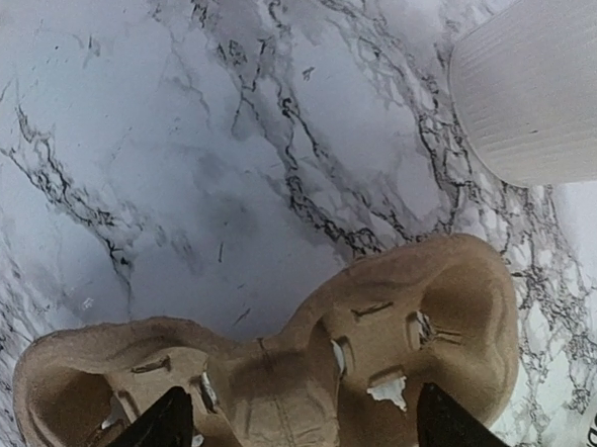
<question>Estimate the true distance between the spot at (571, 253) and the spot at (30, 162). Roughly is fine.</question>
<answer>33 cm</answer>
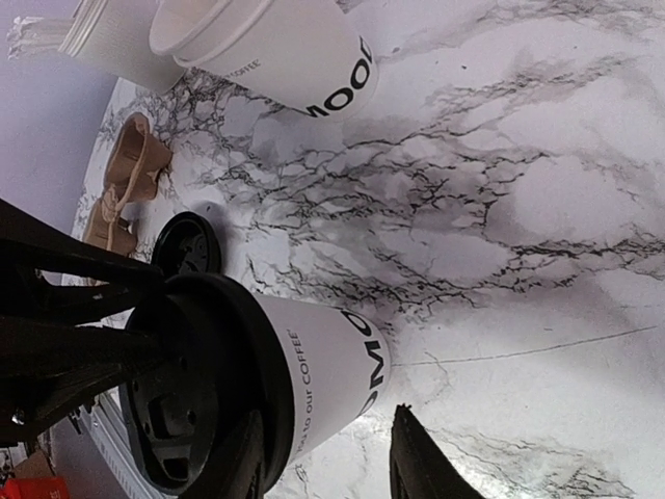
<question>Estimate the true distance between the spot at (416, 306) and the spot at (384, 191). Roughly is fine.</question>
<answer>7 cm</answer>
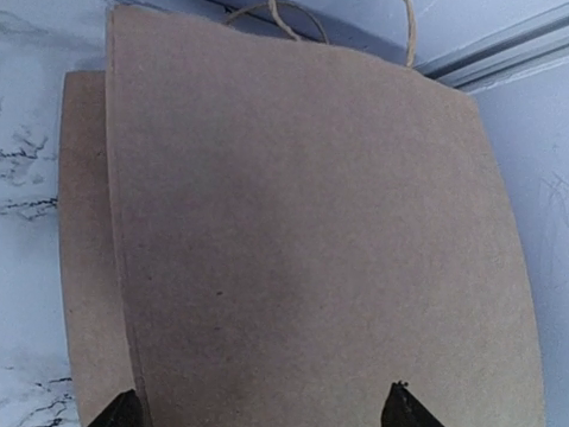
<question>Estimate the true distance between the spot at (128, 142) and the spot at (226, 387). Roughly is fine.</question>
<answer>7 cm</answer>
